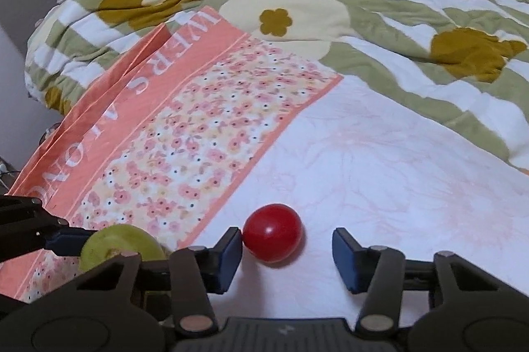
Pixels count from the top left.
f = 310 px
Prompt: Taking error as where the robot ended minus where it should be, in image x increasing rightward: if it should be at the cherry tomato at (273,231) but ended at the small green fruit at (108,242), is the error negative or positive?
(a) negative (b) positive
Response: a

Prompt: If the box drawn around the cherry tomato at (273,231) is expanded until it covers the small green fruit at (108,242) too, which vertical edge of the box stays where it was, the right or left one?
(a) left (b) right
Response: b

